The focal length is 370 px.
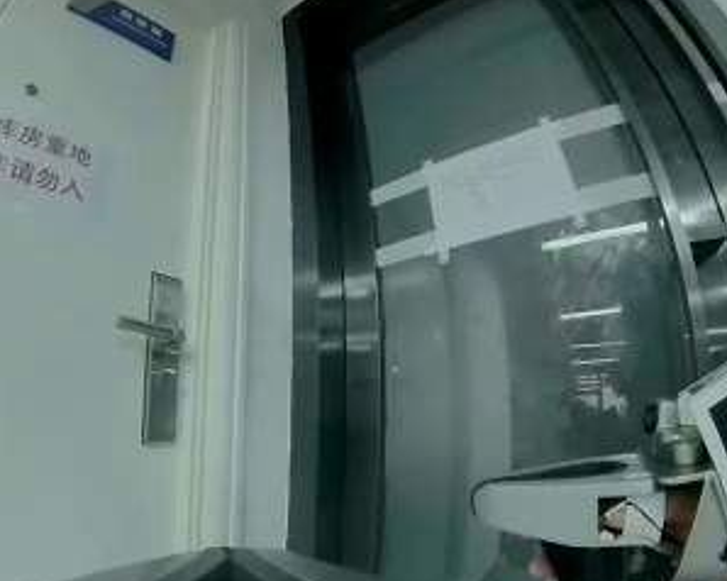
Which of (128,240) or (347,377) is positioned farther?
(347,377)

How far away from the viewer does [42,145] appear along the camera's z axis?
48.3 cm

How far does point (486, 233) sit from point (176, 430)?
0.781 m

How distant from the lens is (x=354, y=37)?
4.199 feet

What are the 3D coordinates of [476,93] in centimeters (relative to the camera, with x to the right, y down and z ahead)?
(31.7, -51.6, 99.4)

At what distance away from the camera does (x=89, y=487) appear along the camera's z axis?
41.3 cm

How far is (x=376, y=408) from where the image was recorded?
0.853 meters

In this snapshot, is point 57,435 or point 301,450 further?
point 301,450

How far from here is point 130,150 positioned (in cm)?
64.6

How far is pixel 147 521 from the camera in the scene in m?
0.481

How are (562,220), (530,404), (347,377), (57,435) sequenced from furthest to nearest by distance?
(347,377) > (562,220) > (530,404) > (57,435)

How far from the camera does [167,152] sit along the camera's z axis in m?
0.728

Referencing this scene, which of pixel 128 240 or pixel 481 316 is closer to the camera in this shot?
pixel 128 240

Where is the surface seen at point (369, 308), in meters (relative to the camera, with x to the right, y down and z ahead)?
(0.016, 0.045, 0.944)

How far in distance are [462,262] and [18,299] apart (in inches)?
34.53

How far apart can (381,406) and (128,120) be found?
848mm

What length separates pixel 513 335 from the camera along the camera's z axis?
78.2 cm

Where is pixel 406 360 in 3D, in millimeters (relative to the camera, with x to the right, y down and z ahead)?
(101, 156, 865)

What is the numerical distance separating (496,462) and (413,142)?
2.639 feet

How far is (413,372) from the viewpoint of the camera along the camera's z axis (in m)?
0.850

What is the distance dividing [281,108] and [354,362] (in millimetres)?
798

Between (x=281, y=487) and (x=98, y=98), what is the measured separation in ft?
3.085

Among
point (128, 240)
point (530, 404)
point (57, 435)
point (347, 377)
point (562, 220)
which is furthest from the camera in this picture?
point (347, 377)
